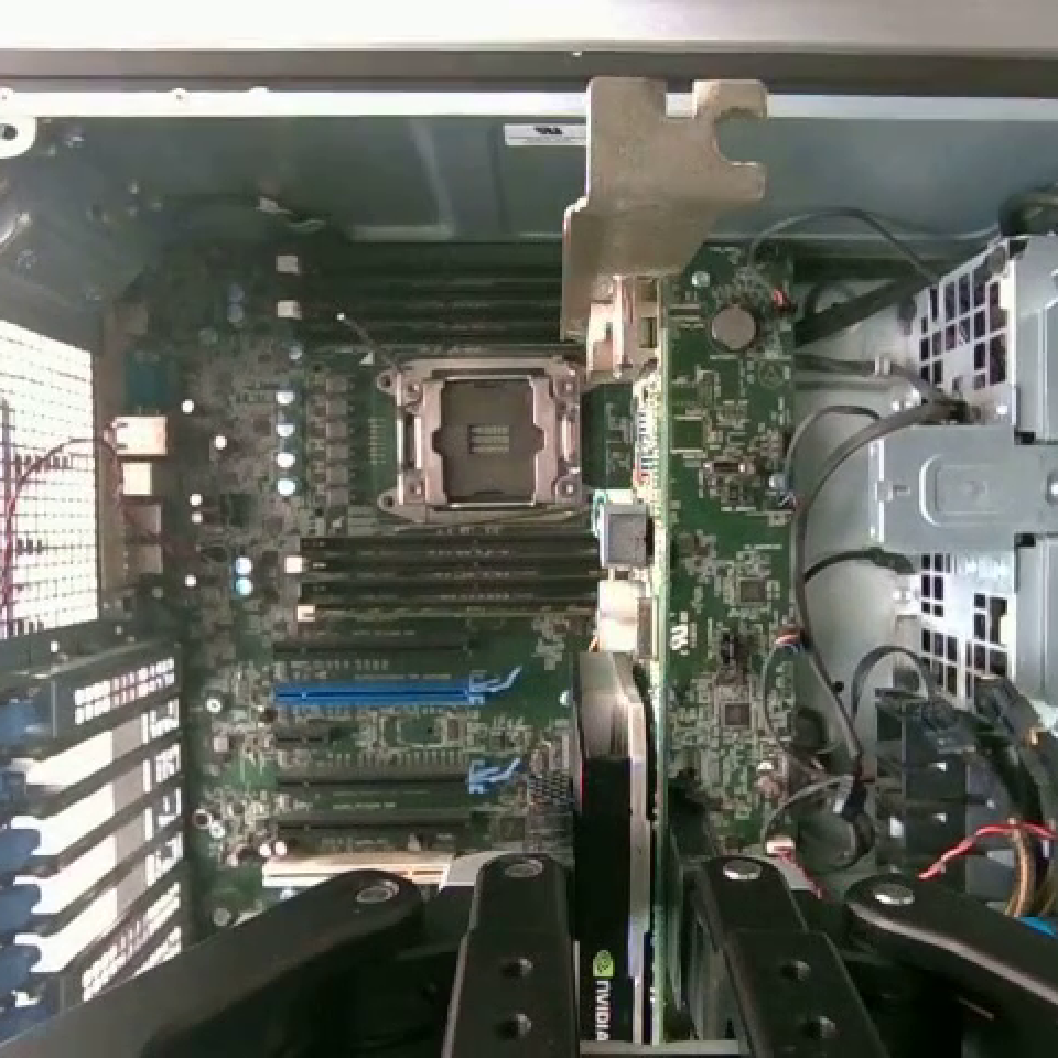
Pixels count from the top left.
Determine whether the processor socket at (x=488, y=424) is narrower than 12 centimeters.
yes
